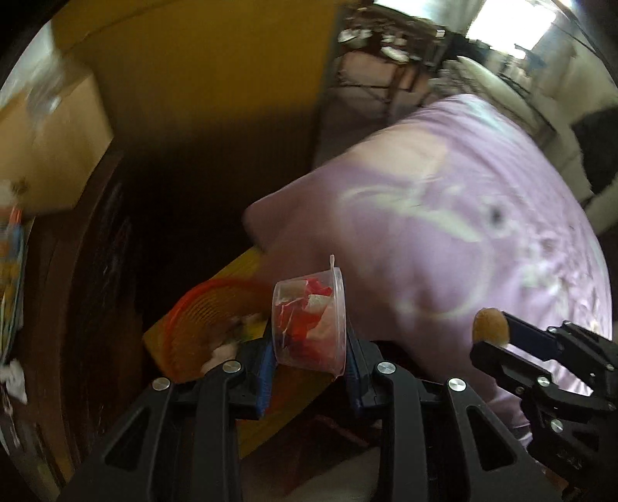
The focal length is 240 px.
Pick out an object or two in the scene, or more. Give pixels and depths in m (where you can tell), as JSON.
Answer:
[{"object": "ribbed orange bin", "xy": [216, 320], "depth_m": 0.406}, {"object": "clear plastic cup", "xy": [309, 320]}]

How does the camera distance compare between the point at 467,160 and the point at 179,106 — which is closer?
the point at 467,160

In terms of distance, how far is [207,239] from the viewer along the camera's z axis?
0.714 m

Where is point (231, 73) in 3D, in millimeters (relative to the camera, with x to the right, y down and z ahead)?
(-129, -309, 280)

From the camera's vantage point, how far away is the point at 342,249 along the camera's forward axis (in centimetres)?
19.8

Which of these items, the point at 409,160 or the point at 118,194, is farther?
the point at 118,194

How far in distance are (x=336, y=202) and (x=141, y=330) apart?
0.508m

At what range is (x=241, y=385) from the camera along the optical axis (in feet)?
0.240

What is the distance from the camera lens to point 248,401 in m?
0.065

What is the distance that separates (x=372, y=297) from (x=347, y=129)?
4.027 ft

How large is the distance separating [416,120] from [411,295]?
0.283 meters

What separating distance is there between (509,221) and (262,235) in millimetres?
345

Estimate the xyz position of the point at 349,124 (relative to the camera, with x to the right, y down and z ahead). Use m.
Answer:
(0.224, -0.786, 1.170)

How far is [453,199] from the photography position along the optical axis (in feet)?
0.708

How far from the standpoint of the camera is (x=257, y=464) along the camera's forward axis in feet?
1.432

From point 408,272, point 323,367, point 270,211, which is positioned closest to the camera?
point 323,367

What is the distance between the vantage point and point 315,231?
208 millimetres

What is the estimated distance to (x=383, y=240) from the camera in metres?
0.190
